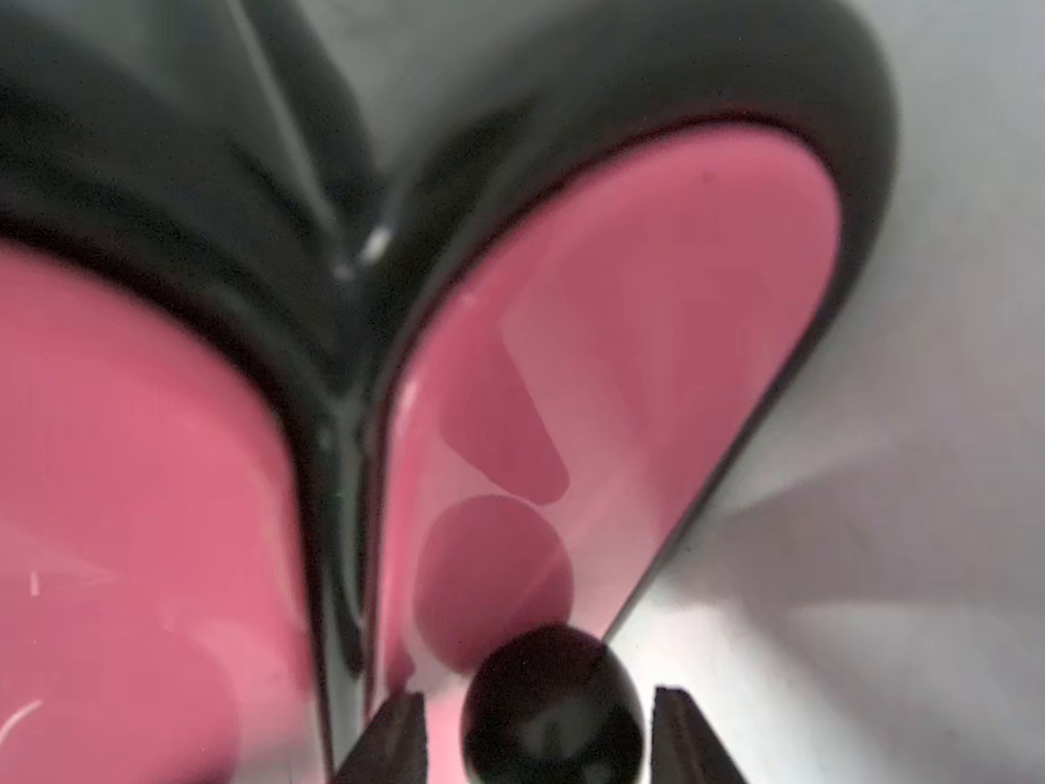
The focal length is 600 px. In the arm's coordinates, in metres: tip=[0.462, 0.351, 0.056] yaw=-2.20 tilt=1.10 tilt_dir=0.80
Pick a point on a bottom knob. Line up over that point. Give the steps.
Bottom knob: pixel (550, 758)
Where the gripper would land: (543, 722)
Error right in the image ≈ 0.007 m
Error up in the image ≈ 0.003 m
Image right, in the arm's axes = (cos(yaw), sin(yaw)) = (cos(-2.20), sin(-2.20)) = (-0.589, -0.808)
Image up, in the arm's axes = (-sin(yaw), cos(yaw)) = (0.808, -0.589)
Move = error right × image right + error up × image up = 0.007 × (-0.589, -0.808) + 0.003 × (0.808, -0.589) = (-0.002, -0.007) m
New position = tip + move = (0.462, 0.351) + (-0.002, -0.007) = (0.460, 0.344) m
Length of the move = √((-0.002)² + (-0.007)²) = 0.007 m
Lined up already (within 0.02 m)? 0.007 < 0.02, so yes
